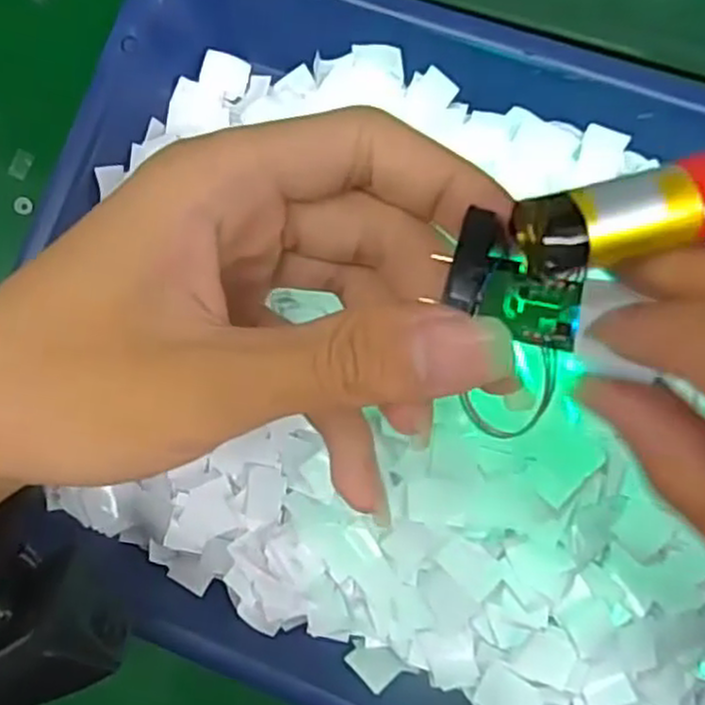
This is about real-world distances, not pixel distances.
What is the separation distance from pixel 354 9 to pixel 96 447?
0.203m

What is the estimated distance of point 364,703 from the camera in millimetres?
256

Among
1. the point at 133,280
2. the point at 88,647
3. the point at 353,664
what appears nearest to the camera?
the point at 133,280

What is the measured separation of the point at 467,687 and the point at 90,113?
0.249 m

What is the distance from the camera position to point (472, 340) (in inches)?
5.48

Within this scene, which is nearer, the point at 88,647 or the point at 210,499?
the point at 88,647

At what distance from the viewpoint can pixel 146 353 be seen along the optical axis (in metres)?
0.142

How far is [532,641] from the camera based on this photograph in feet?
0.886

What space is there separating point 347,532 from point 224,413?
0.142 metres

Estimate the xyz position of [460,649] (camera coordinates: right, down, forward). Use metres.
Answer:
(0.035, 0.104, 0.276)

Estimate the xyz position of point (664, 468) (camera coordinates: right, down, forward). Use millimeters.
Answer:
(58, 22, 156)

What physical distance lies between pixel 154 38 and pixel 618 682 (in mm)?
282

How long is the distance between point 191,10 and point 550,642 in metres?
0.263

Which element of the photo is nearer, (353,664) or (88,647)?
(88,647)

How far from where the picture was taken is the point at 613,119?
11.30 inches

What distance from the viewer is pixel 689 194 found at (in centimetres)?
13.9

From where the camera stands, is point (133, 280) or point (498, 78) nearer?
point (133, 280)

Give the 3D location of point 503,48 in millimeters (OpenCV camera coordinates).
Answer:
(53, -112, 274)

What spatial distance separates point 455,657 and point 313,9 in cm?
24.3

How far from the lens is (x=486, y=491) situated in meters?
0.273

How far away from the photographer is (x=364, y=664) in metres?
0.266

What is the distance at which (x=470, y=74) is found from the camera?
0.924 ft

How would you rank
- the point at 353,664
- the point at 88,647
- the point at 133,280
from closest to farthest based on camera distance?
the point at 133,280 → the point at 88,647 → the point at 353,664
